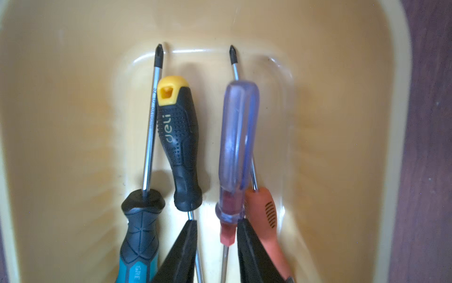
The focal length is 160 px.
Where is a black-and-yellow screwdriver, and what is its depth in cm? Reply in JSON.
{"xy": [176, 113], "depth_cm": 9.7}
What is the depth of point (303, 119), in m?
0.111
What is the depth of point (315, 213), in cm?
10.2
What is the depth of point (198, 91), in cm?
11.8
